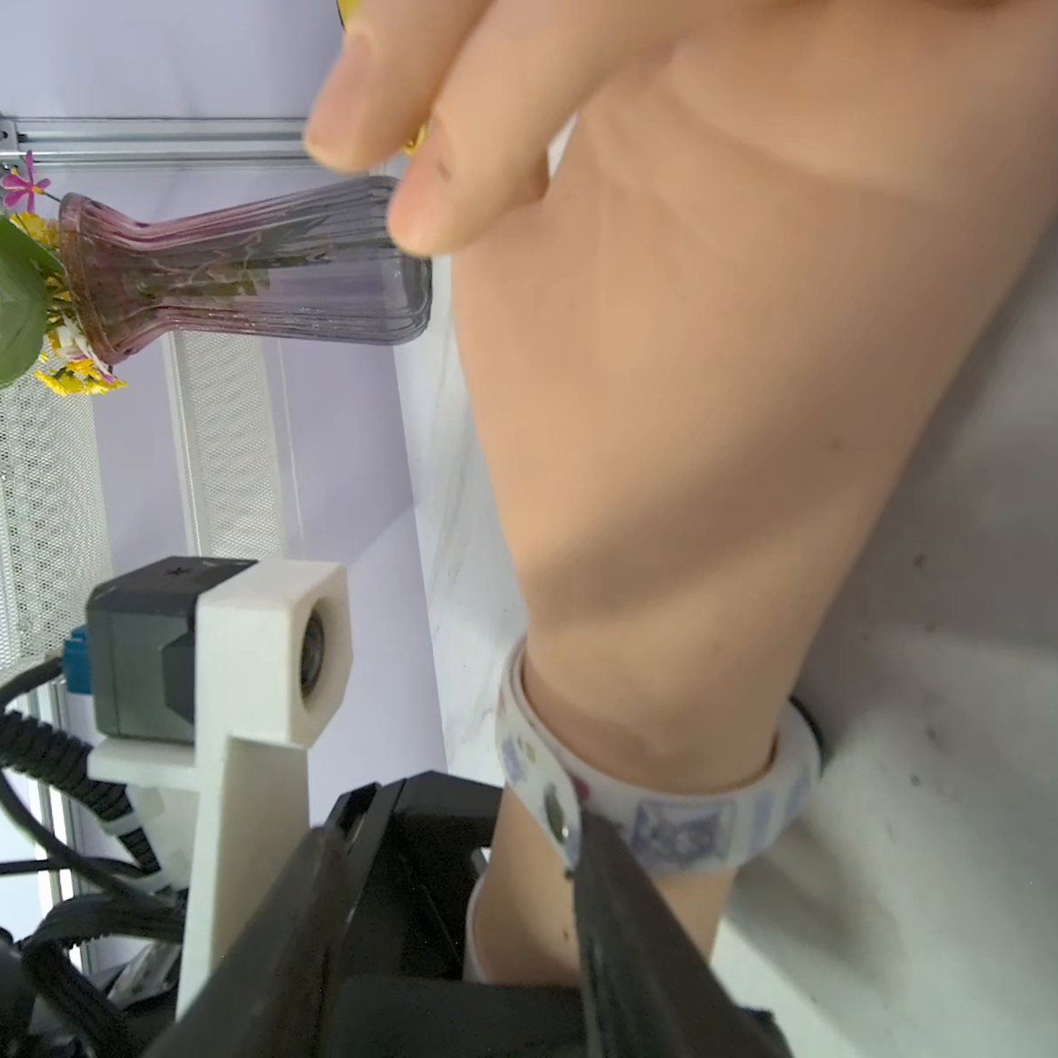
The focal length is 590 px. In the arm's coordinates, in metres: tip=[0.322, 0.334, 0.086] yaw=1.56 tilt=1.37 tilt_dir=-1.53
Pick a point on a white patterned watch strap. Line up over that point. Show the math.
White patterned watch strap: at (687, 835)
Where the gripper would land: (840, 779)
Error right in the picture ≈ 0.008 m, ignoring height (the point only appears left of the landing spot because of the viewpoint)
Error up in the picture ≈ 0.008 m, ignoring height (the point only appears below the landing spot because of the viewpoint)
Picture right, in the arm's axes = (cos(yaw), sin(yaw)) = (cos(1.56), sin(1.56)) = (0.011, 1.000)
Picture up, in the arm's axes = (-sin(yaw), cos(yaw)) = (-1.000, 0.011)
Move = error right × picture right + error up × picture up = 0.008 × (0.011, 1.000) + 0.008 × (-1.000, 0.011) = (-0.008, 0.008) m
Goal = tip + move = (0.322, 0.334) + (-0.008, 0.008) = (0.314, 0.342) m
Distance to move = √((-0.008)² + 0.008²) = 0.011 m
Already lined up (within 0.02 m)? 0.011 < 0.02, so yes
